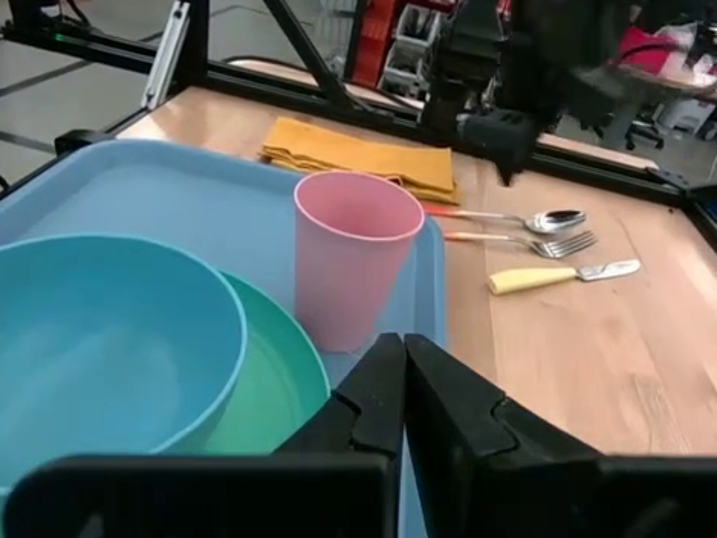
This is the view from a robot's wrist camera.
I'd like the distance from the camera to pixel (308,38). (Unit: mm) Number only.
636
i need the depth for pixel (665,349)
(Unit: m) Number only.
0.42
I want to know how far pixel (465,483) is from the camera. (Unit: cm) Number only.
6
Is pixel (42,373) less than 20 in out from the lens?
yes
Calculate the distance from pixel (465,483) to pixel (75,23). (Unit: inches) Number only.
33
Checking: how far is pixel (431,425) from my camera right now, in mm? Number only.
76
